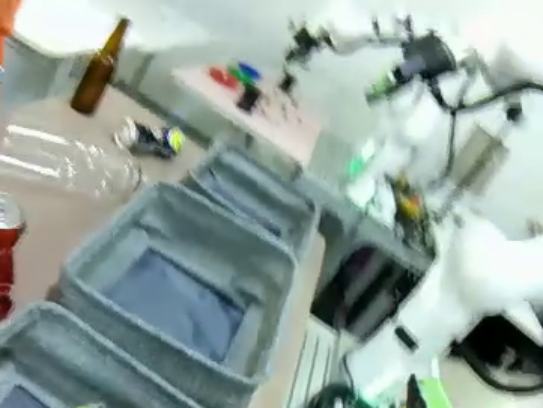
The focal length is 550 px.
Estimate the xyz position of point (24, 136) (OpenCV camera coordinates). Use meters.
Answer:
(-0.380, -0.112, 0.786)

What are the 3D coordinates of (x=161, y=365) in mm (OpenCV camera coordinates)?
(-99, 145, 472)

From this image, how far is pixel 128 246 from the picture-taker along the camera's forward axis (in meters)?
0.69

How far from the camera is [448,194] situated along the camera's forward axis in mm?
2639

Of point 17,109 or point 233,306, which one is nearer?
point 233,306

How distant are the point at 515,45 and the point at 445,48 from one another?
5.21 inches

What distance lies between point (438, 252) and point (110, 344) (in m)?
1.83

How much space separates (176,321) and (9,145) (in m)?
0.38

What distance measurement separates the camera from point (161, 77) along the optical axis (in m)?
3.31

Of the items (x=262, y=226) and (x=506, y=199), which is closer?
(x=262, y=226)

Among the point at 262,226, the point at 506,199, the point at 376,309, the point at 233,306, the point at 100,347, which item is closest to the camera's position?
the point at 100,347

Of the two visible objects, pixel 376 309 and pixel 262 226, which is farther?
pixel 376 309

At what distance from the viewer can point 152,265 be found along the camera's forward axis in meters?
0.70

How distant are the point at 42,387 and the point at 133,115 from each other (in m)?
0.76

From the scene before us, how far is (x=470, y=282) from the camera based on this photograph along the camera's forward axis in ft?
2.82

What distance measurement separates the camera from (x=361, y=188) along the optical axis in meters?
2.03

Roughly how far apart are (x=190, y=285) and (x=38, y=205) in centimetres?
22.9

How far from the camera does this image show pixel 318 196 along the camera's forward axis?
2.00m

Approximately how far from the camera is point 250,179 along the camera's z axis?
1.05 m

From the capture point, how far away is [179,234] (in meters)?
0.74

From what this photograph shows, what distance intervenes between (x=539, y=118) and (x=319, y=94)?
139.0 centimetres

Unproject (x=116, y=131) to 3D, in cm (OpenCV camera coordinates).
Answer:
(-28.9, -14.0, 99.6)

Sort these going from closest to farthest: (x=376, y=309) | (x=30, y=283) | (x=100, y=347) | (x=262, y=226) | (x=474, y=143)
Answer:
1. (x=100, y=347)
2. (x=30, y=283)
3. (x=262, y=226)
4. (x=376, y=309)
5. (x=474, y=143)
